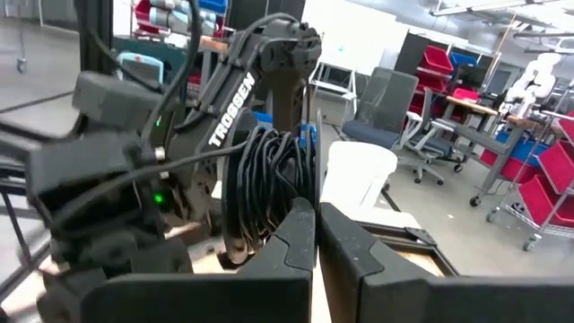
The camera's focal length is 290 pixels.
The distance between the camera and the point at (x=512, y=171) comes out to 2.88 metres.
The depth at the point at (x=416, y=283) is 0.04 metres.
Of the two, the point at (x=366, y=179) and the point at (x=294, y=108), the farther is the point at (x=366, y=179).
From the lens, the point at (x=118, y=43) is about 2.04 metres away.
